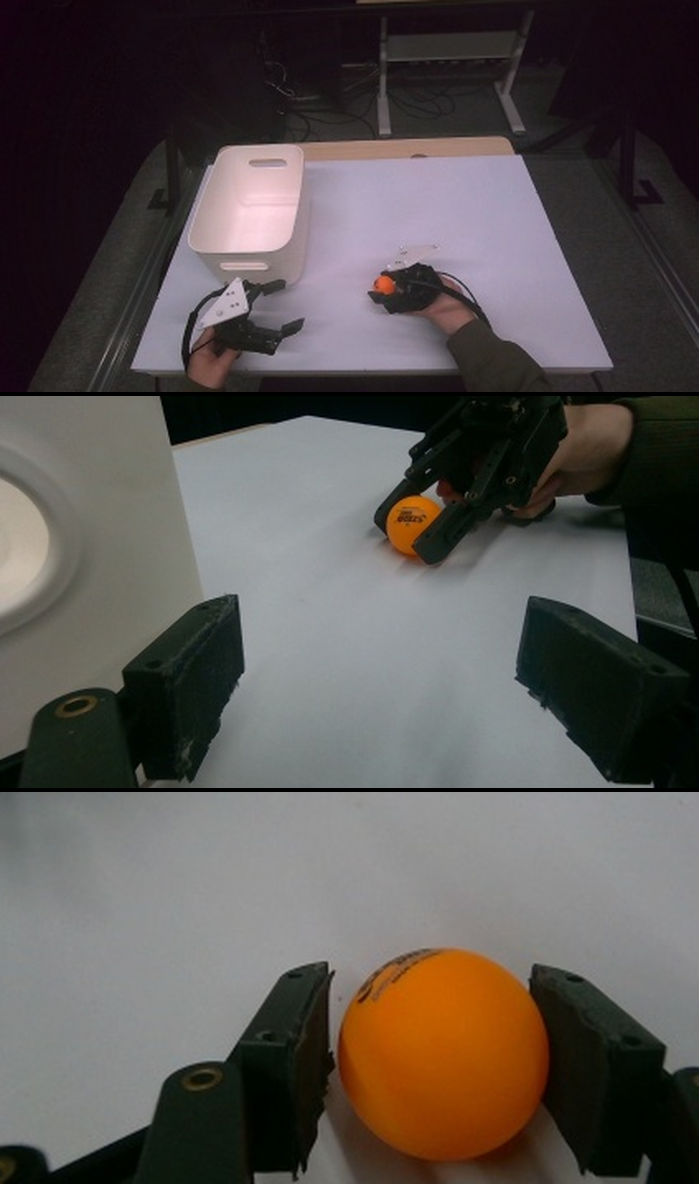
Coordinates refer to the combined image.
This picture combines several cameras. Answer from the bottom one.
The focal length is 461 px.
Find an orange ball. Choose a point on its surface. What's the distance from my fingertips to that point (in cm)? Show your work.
Where the fingertips would meet: pixel (418, 998), depth ≈ 11.2 cm
Orange ball: pixel (444, 1051), depth ≈ 6.3 cm
Ahead = object depth - fingertip depth = 6.3 - 11.2 = -4.9 cm
Right of the fingertips ≈ -0.1 cm
Down from the fingertips ≈ 0.4 cm
Distance = √(ahead² + right² + down²) = √((-4.9)² + (-0.1)² + 0.4²) = 4.9 cm
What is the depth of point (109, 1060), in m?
0.115
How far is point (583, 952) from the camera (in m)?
0.120
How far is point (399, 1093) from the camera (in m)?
0.066
